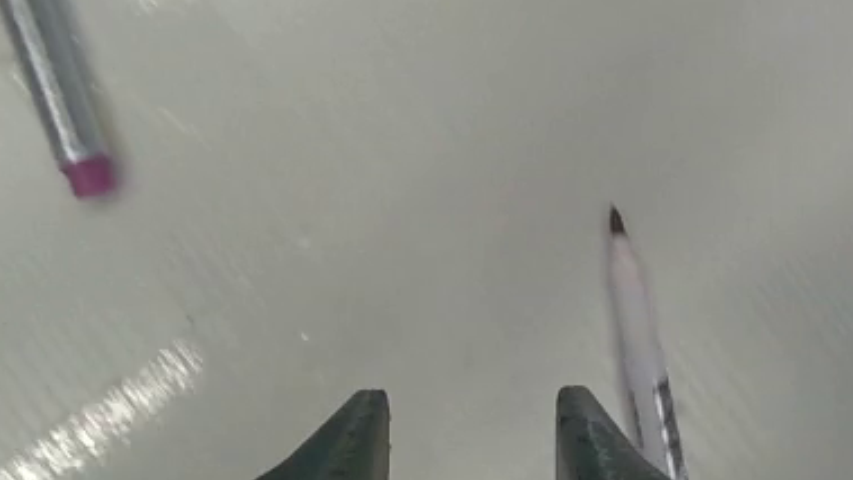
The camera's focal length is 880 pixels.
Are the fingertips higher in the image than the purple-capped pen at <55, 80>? No
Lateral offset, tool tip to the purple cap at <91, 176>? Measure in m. Left 0.086 m
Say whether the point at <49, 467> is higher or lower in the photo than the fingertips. Lower
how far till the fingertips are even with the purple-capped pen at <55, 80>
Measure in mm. 77 mm
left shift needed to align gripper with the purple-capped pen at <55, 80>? Yes
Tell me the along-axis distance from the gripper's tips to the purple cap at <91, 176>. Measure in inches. 2.4 in
